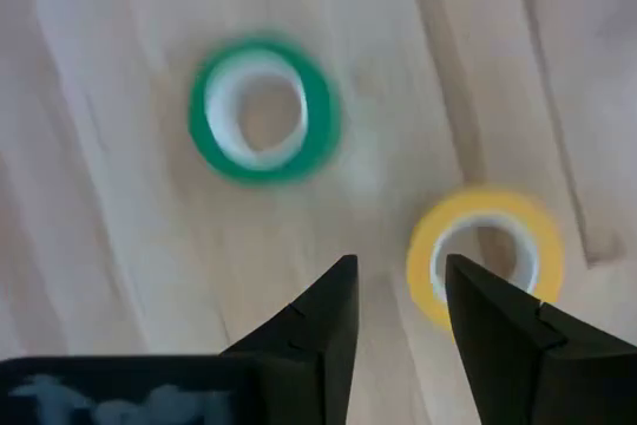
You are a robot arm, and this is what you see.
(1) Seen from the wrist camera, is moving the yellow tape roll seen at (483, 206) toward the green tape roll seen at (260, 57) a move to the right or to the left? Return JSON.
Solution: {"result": "left"}
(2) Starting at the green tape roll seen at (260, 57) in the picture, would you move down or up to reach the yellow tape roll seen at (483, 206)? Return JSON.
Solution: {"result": "down"}
